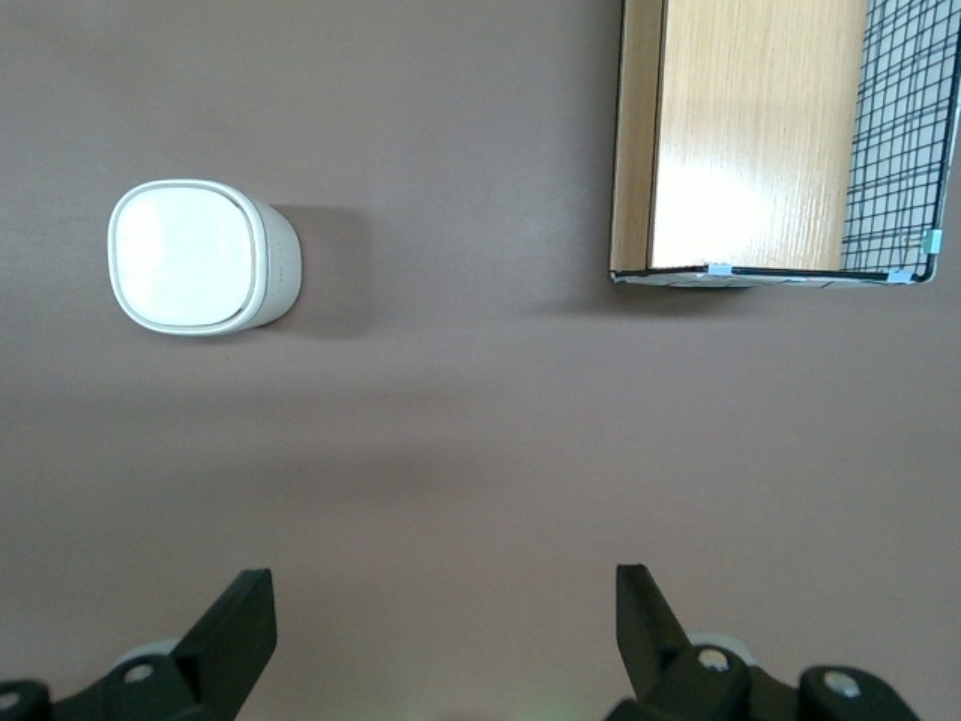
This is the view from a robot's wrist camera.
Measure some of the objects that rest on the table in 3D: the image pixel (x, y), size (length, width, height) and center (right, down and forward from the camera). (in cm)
white plastic container: [194, 257]; [13.7, 12.6, 13.9]; [-24.6, -9.4, 54.8] cm

